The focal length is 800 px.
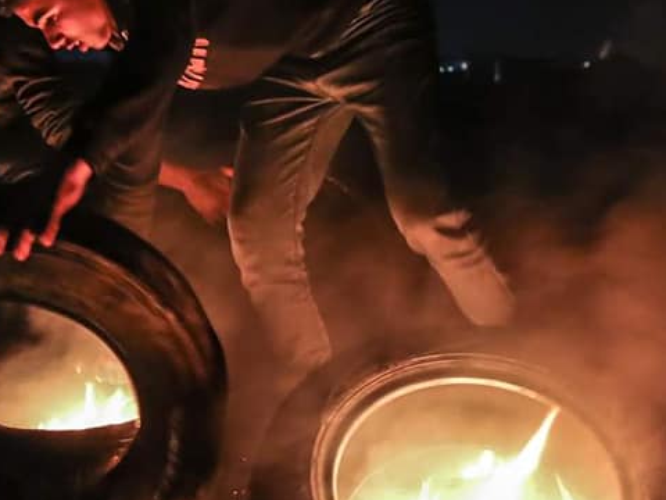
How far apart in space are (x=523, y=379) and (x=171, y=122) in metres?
4.85

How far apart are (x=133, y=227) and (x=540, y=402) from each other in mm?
2142

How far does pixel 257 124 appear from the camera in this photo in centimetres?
351

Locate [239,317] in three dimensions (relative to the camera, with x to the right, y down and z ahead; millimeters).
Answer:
(-551, 392, 4654)

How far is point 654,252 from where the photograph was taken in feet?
17.1

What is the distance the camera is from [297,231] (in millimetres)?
3777

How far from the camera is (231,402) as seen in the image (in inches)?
154

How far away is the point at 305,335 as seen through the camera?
3861 millimetres

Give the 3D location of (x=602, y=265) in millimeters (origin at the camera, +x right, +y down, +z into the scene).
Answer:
(1653, 97, 5007)

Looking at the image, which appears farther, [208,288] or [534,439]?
[208,288]

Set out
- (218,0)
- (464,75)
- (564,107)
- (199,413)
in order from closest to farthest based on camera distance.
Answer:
1. (199,413)
2. (218,0)
3. (564,107)
4. (464,75)

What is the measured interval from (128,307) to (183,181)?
7.20ft

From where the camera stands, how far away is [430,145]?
3417 mm

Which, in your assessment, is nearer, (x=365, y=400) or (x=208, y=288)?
(x=365, y=400)

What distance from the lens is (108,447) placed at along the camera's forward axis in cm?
320

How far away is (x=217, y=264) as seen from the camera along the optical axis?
5.16m

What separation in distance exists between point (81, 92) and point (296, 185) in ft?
4.66

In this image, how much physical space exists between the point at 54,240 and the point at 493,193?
445 cm

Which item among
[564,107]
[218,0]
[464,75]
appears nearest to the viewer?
[218,0]

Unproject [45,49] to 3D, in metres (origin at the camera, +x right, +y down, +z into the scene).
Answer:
(-1.43, -0.99, 3.89)

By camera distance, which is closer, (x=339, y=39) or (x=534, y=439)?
(x=534, y=439)

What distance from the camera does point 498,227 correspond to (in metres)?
5.59

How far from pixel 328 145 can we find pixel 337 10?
2.40 ft
